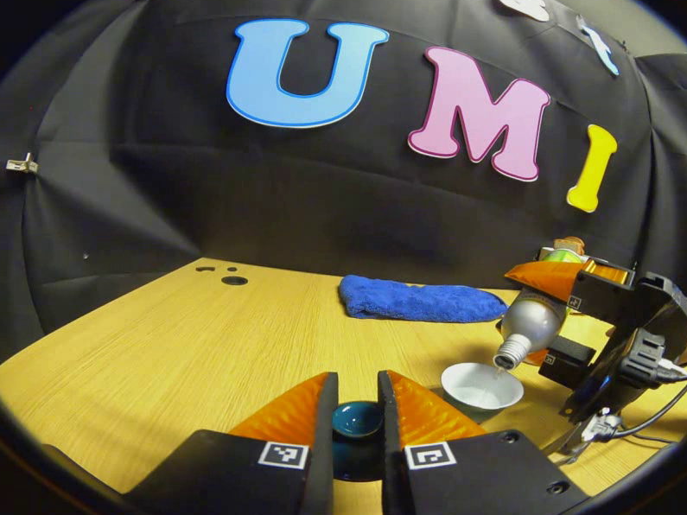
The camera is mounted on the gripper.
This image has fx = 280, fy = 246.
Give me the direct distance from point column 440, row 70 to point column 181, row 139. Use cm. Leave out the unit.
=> 59.4
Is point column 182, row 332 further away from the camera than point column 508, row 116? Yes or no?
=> No
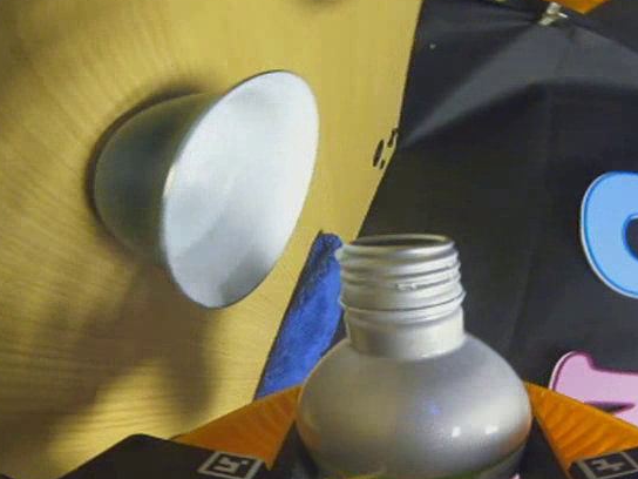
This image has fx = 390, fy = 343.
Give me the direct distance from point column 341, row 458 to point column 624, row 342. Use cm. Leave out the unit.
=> 50.8
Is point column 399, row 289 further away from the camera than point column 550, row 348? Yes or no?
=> No
